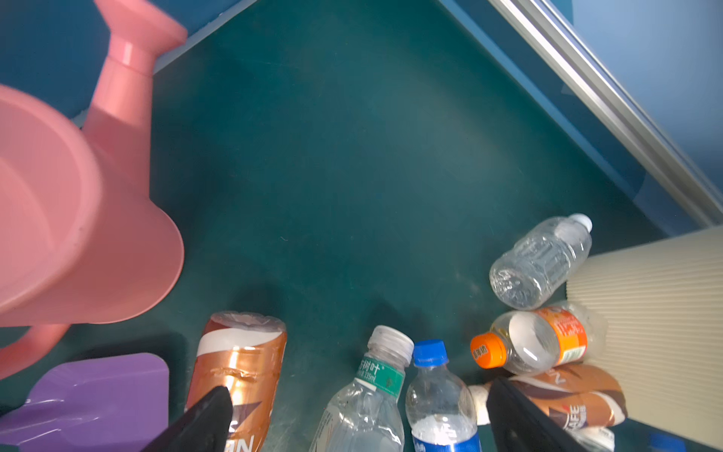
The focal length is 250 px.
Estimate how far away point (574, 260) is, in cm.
28.2
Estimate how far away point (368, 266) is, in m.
0.267
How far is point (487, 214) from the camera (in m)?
0.330
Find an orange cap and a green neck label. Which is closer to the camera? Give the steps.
Orange cap: pixel (488, 349), depth ≈ 24.5 cm
Green neck label: pixel (375, 372), depth ≈ 21.5 cm
Comparison: 21.5 < 24.5
Closer to the camera: green neck label
